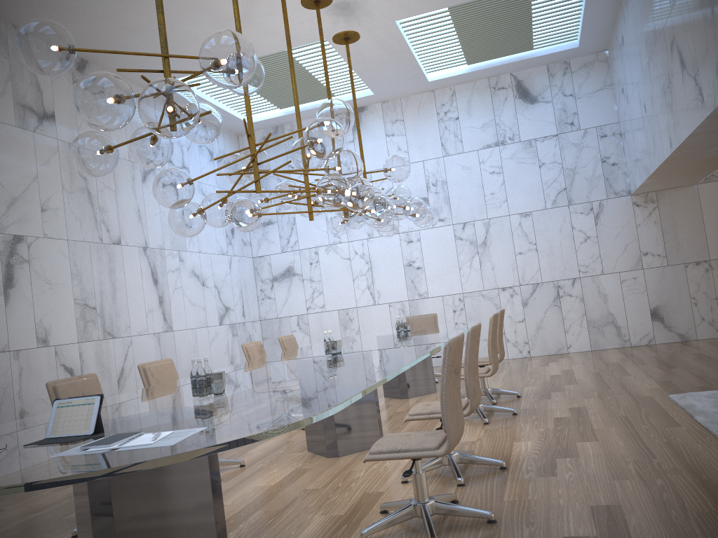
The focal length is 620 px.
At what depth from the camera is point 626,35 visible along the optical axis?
8.71 m

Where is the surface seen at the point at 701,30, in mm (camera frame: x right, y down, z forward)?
(2958, -2062, 5371)

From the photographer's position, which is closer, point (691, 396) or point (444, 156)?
point (691, 396)

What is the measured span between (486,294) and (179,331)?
5.24 metres

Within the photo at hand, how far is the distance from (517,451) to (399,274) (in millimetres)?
6956

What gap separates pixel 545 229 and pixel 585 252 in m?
0.78

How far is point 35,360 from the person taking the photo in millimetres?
6786

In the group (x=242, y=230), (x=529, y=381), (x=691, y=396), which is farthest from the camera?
(x=529, y=381)

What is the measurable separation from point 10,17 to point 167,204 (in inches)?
177

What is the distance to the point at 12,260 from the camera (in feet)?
21.9

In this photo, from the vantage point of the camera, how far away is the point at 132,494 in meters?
2.59

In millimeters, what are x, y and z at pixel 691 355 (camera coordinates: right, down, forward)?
(4489, 1171, 8407)

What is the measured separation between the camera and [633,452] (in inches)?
166

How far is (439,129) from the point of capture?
1132cm

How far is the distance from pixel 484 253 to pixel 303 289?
138 inches

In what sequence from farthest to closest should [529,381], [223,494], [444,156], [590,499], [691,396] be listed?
[444,156], [529,381], [691,396], [223,494], [590,499]

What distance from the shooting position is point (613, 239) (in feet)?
34.2

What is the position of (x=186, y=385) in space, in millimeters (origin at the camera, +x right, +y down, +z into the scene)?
(-1196, 811, 4320)

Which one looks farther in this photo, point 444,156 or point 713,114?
point 444,156

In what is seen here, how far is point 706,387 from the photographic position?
6113 millimetres

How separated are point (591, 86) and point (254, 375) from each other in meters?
8.69

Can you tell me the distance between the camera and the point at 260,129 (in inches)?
486

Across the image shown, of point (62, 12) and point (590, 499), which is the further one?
point (62, 12)
